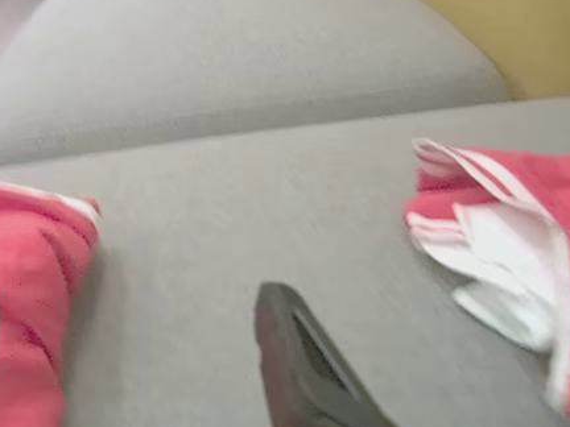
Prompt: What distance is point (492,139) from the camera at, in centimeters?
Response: 41.5

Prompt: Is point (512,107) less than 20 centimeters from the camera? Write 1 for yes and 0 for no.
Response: 0

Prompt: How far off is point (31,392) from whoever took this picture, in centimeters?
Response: 19.0

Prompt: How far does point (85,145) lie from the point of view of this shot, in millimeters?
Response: 581

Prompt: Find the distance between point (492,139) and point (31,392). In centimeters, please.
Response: 31.2

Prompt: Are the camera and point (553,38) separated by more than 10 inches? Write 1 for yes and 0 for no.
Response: 1

